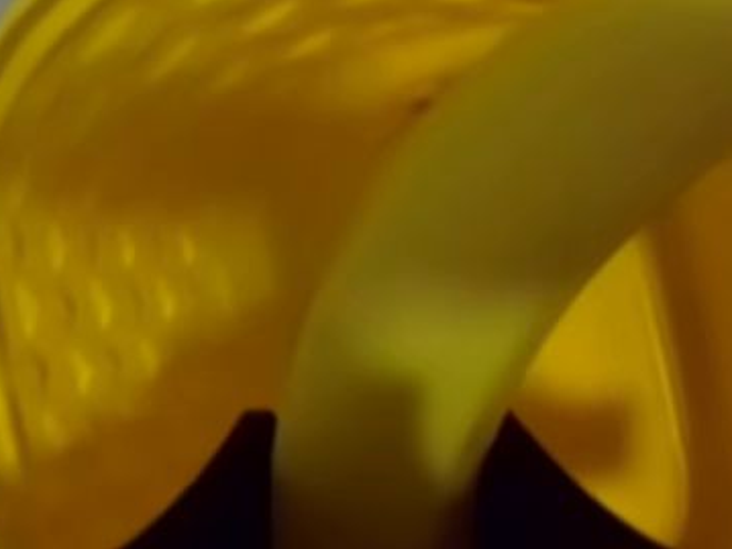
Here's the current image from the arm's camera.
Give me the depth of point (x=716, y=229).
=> 20.7 cm
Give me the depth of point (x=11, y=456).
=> 16.2 cm
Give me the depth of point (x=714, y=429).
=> 20.6 cm
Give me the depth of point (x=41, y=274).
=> 17.9 cm
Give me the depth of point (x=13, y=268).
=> 17.3 cm
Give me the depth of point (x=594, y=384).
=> 21.3 cm
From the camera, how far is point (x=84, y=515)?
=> 17.5 cm
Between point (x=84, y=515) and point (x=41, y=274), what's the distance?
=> 5.9 cm
